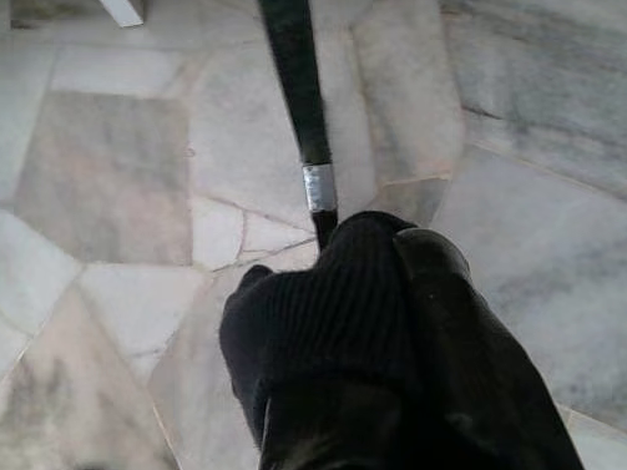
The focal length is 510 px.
Compare the depth of pixel (96, 31) and pixel (143, 405); which is closer to the camera?
Pixel (143, 405)
Ranking pixel (557, 80) and pixel (458, 257) by distance from the camera, which comes out farther?
Pixel (557, 80)
Can you tell how far pixel (124, 354) is from the camera?
0.667 meters
Give me the depth of pixel (621, 340).
0.623 meters
Please tell me the depth of pixel (359, 8) as seen from the camera.
0.742 meters
Length of the straight line joining pixel (96, 31) and pixel (458, 257)?
0.846 meters
